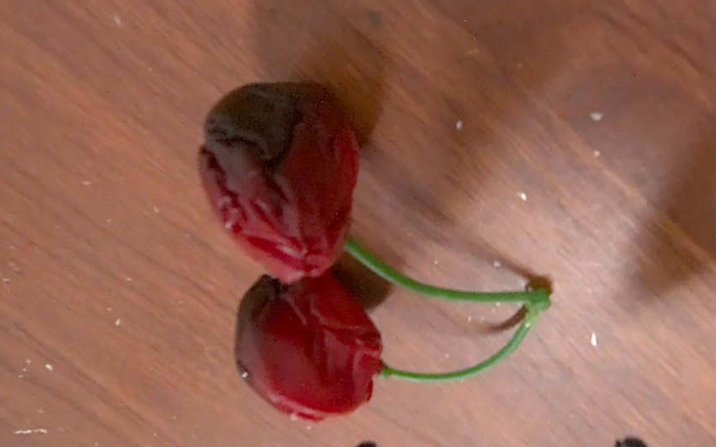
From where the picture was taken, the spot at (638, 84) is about 83 mm away.
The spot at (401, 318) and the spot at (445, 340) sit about 11 mm from each other.
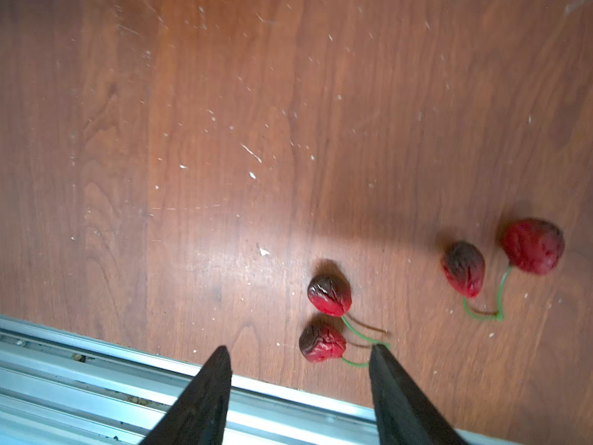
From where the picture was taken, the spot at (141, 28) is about 187 mm away.
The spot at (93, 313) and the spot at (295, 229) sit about 206 mm from each other.
